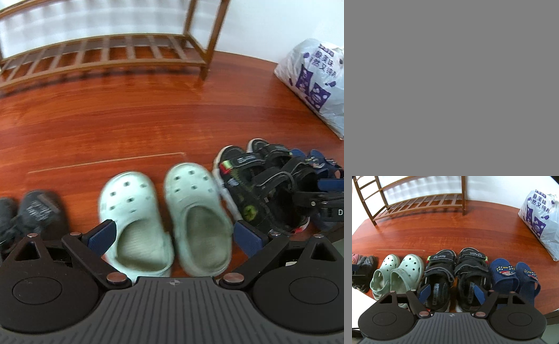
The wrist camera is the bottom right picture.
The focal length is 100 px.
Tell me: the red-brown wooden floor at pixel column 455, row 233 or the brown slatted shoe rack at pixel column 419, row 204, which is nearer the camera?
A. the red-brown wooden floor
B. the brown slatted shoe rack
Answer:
A. the red-brown wooden floor
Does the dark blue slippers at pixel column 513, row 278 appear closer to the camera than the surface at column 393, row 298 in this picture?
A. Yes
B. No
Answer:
B. No
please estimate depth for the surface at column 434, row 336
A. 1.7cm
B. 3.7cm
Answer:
B. 3.7cm
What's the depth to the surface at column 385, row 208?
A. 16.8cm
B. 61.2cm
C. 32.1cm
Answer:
B. 61.2cm
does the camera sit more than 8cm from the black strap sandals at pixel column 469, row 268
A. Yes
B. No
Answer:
A. Yes
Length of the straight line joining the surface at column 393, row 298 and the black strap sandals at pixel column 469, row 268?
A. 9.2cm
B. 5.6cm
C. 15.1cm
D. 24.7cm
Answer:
C. 15.1cm
